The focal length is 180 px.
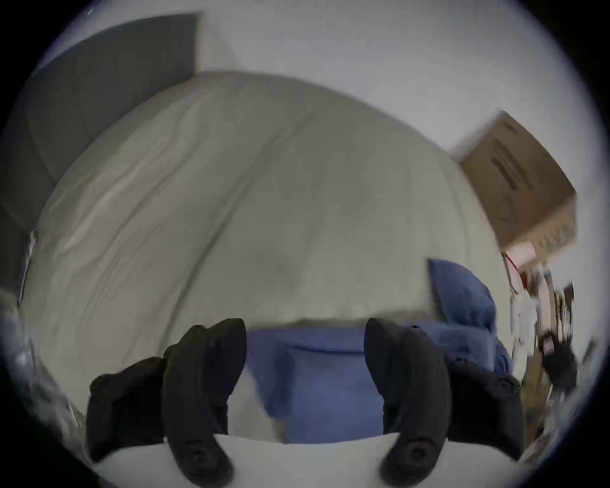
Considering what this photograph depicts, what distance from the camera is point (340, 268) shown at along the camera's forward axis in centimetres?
21.4

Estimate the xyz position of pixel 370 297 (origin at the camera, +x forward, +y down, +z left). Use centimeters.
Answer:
(20.8, 6.5, -8.1)

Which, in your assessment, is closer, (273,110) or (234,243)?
(234,243)

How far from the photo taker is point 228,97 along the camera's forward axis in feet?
1.157

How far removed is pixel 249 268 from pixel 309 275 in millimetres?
66

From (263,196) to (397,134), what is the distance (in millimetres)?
585

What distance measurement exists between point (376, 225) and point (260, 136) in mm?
260

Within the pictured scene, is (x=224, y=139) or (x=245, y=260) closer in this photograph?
(x=245, y=260)

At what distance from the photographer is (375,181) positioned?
317 mm

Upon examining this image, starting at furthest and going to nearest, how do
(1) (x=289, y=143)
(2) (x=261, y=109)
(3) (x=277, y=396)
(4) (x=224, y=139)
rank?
(2) (x=261, y=109) > (1) (x=289, y=143) > (4) (x=224, y=139) > (3) (x=277, y=396)

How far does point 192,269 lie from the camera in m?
0.166

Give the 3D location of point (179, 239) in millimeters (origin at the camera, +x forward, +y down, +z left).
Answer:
(174, -6, 142)

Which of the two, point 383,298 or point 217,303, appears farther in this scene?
point 383,298

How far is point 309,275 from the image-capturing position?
0.656ft

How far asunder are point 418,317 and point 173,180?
0.402m

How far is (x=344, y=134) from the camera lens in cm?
38.0

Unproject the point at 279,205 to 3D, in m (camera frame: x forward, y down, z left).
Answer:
(0.231, -0.052, 0.034)

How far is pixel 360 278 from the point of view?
21.6cm

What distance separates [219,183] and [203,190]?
24mm

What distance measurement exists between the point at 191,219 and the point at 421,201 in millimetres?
432

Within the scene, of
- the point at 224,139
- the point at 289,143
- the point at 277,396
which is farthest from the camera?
the point at 289,143

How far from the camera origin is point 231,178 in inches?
9.07

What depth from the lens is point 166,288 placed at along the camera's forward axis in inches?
5.86
